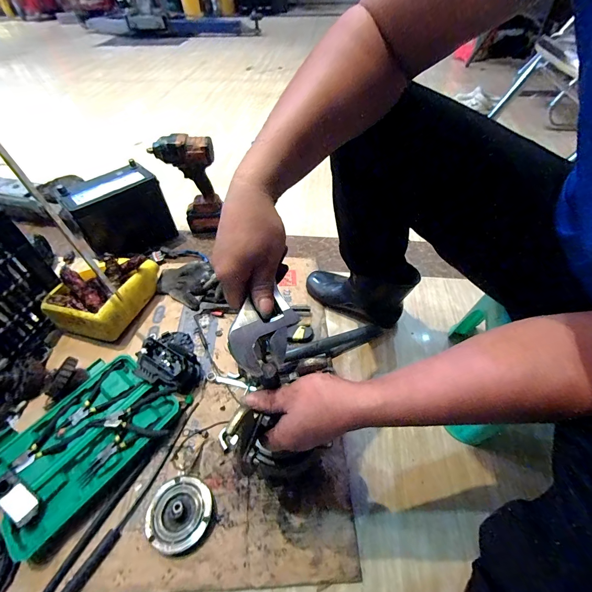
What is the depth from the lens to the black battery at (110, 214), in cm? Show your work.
Opposite edges: (71, 220), (159, 185)
Physical size across the line of sight ≈ 27.7 cm
Apparent size = √((159 − 71)² + (220 − 185)²) = 95 px
Focal length ≈ 310 px
Distance from the camera = focal length × physical size / apparent size = 310 × 27.7 / 95 = 90.4 cm
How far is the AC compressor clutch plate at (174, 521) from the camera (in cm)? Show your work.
Opposite edges: (178, 476), (177, 556)
Physical size across the line of sight ≈ 12.8 cm
Apparent size = √((178 − 177)² + (556 − 476)²) = 80 px
Distance from the camera = focal length × physical size / apparent size = 310 × 12.8 / 80 = 49.6 cm
